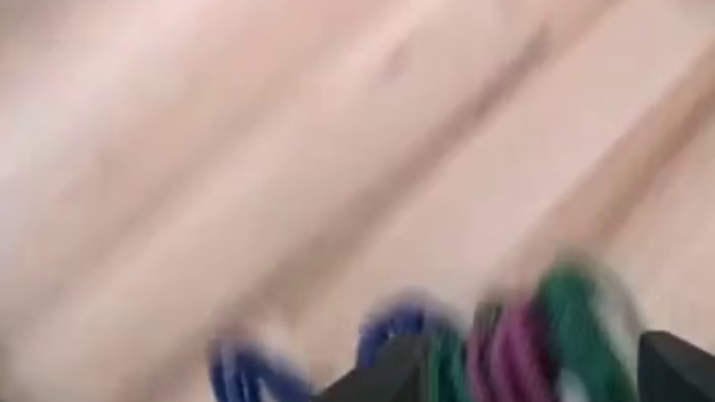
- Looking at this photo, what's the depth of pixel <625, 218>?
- about 9.2 in
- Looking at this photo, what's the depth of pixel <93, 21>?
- about 12.6 in
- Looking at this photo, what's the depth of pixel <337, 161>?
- about 10.6 in
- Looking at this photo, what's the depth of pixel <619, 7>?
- about 10.2 in
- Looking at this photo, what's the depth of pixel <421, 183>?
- about 10.2 in
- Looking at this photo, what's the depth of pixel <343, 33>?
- about 11.3 in
